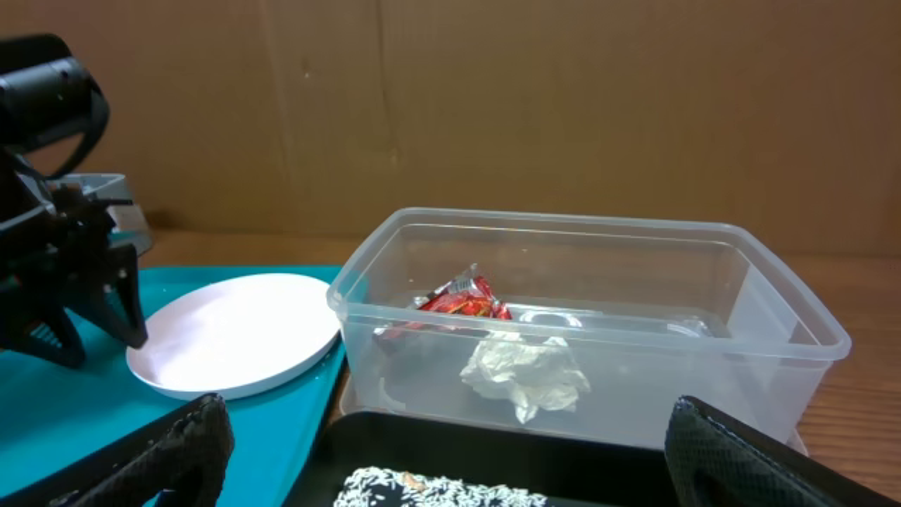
Query: Estimate how much forward motion is left before the fingertips draw even with the tissue. Roughly is fine.
Result: ~7 inches
Query: Determine the axial distance between the fingertips and the white plate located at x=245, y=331. Roughly is fine.
Result: ~11 inches
Query: How much left-right adjustment before the fingers are lined up with the white plate? Roughly is fine.
Result: left by 8 inches
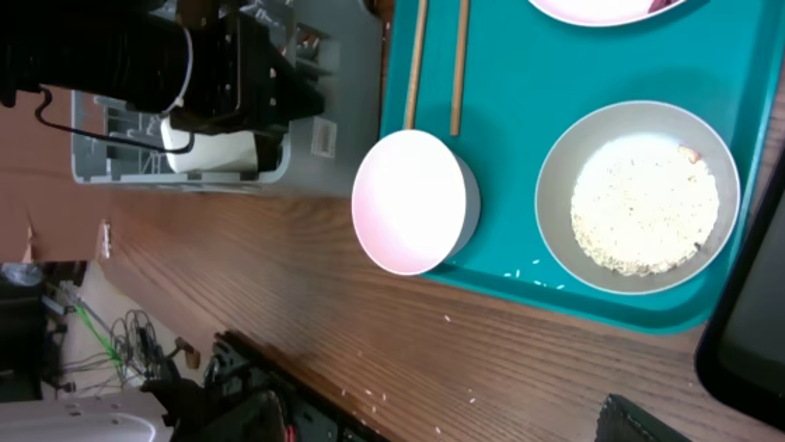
Query: Estimate how much forward motion is left before the fingertips draw even with the rice. Roughly is fine.
Result: ~9 inches
Query: How much left-right adjustment before the fingers are lined up with the rice? Roughly is fine.
Result: right by 5 inches
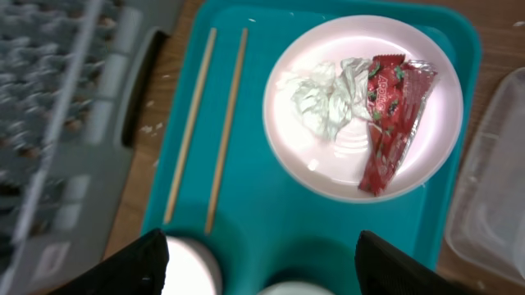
Query: Estimate how much forward motion is left before the fingertips draw even with the white plate located at x=325, y=164. Roughly is fine.
Result: ~7 inches
Query: How much left-right adjustment before the fingers are lined up with the white plate located at x=325, y=164? Roughly is fine.
Result: right by 3 inches
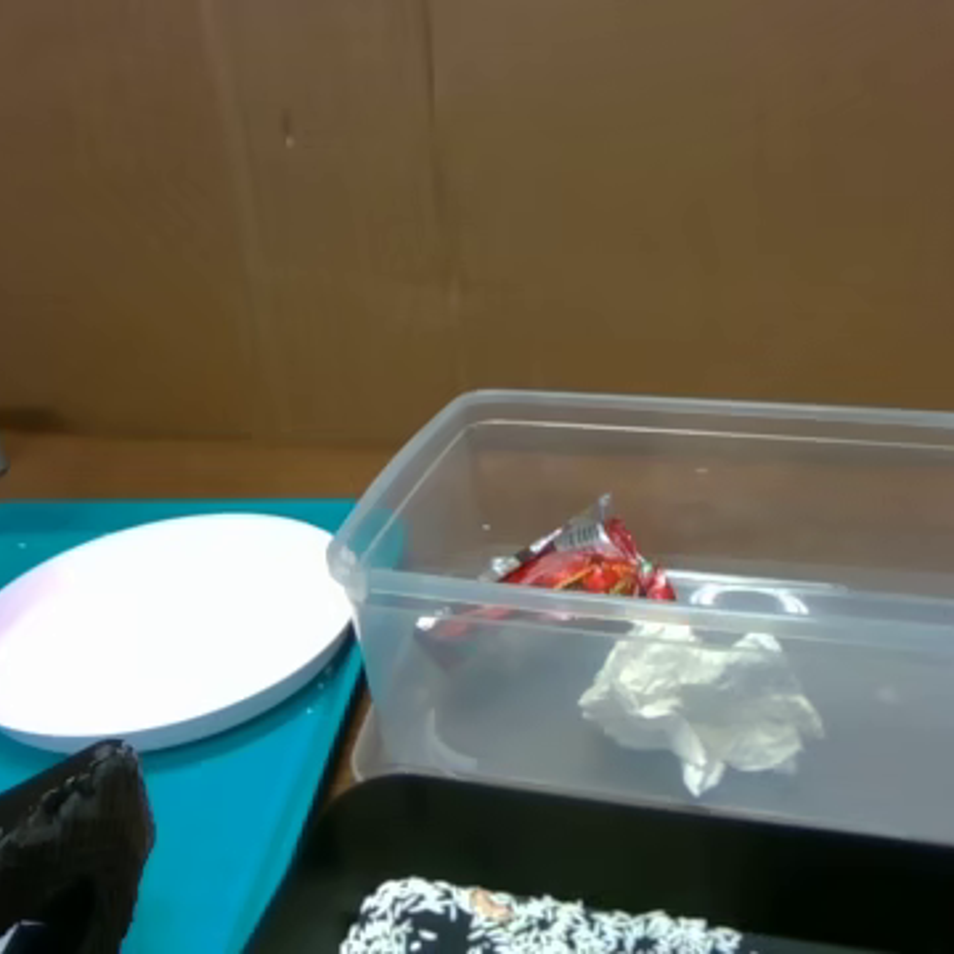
Query: Estimate how much forward motion is left before the fingertips draw even with the white plate located at x=176, y=624. Roughly is fine.
Result: ~11 inches
Query: How much left-right adjustment before the fingers are lined up with the tissue? Roughly is fine.
Result: right by 2 inches
